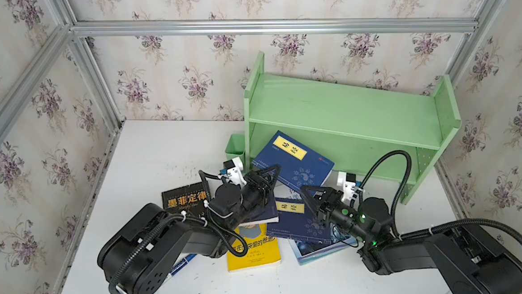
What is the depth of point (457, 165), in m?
1.123
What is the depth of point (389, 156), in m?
0.807
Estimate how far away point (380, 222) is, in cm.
68.2
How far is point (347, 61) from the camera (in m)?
1.126
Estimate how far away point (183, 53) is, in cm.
110.1
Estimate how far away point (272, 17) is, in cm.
101.3
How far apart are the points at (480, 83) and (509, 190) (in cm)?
34.1
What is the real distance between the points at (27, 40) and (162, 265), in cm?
70.7
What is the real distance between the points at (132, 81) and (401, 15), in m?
0.920
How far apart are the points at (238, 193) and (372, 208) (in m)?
0.289
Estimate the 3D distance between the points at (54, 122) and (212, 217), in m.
0.562
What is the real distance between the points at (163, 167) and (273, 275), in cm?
50.9
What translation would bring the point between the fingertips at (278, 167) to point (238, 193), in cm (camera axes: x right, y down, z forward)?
-9.4, 5.0, -15.8
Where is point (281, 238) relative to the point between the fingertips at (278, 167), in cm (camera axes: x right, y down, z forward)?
1.1, 20.0, 4.6
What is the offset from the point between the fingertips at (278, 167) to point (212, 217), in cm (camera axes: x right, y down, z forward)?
-15.3, 10.3, -14.8
